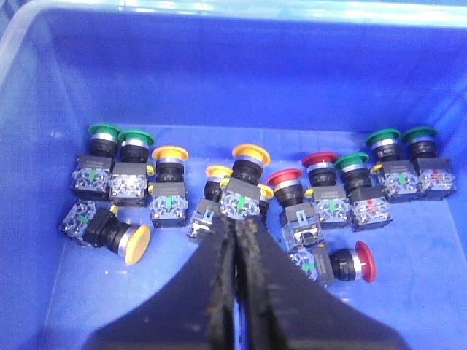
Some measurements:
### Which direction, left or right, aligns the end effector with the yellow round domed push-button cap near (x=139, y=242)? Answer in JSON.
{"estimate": "left"}

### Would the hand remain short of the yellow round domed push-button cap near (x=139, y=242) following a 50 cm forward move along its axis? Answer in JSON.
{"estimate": false}

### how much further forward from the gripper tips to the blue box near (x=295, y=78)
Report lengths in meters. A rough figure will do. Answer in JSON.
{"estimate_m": 0.26}

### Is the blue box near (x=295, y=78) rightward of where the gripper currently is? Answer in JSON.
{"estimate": true}

